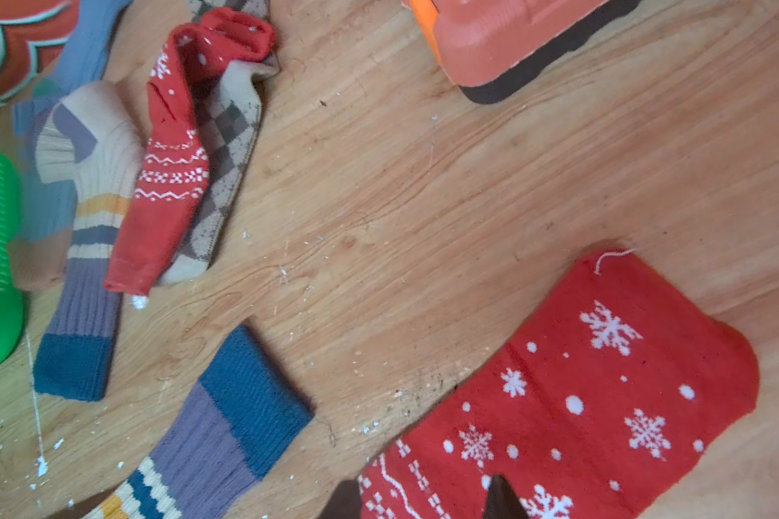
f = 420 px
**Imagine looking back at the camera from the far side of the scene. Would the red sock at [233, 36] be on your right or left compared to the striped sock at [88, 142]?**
Left

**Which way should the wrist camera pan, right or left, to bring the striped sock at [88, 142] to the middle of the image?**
Left

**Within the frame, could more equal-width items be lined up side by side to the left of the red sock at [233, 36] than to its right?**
No

